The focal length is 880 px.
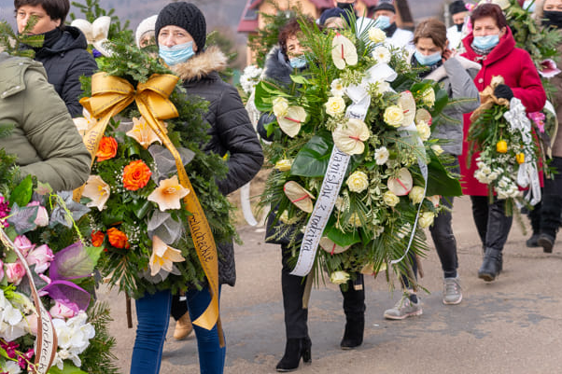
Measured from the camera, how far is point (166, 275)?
436 centimetres

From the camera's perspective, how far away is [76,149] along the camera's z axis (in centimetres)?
379

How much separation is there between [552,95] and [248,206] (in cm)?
340

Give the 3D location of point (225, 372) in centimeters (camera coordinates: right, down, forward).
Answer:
(-35, 116, 551)

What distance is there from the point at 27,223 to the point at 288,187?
2235 mm

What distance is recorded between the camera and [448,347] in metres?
5.82

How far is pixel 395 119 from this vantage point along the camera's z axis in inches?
198

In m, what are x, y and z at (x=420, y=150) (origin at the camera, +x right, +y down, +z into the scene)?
(0.81, -0.21, 5.11)

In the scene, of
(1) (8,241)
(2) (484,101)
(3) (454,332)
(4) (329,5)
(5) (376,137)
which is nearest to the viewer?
(1) (8,241)

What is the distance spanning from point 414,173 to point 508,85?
8.08ft

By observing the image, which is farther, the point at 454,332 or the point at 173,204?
the point at 454,332

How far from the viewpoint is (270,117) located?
18.2 ft

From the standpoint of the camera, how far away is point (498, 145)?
7.21m

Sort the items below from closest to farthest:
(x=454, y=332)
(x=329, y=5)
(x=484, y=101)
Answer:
(x=454, y=332) → (x=484, y=101) → (x=329, y=5)

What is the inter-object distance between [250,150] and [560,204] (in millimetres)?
4779

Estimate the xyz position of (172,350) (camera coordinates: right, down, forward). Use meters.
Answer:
(-0.74, 1.11, 6.00)

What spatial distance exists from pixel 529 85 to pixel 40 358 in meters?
5.27

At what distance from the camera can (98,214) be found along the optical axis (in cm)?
433

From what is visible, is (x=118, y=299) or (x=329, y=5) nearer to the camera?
(x=118, y=299)

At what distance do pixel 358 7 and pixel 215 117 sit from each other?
3767 millimetres

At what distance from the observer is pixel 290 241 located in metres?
5.31

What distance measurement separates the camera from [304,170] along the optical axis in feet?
16.7

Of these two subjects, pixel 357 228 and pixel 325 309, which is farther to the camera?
pixel 325 309
